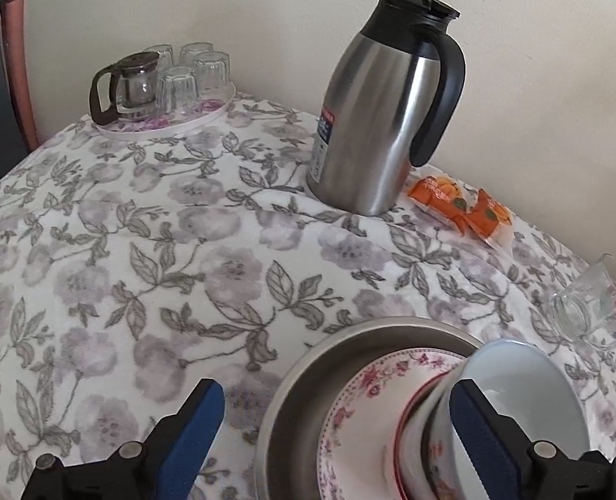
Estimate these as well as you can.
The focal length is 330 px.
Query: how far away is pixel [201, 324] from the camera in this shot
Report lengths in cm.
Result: 28.3 cm
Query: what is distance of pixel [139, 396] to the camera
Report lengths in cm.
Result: 23.0 cm
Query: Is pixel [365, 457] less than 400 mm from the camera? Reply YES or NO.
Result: YES
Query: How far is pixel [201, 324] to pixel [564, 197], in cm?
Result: 60.7 cm
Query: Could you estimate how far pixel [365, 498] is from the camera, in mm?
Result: 175 mm
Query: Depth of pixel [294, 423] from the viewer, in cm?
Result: 19.6 cm
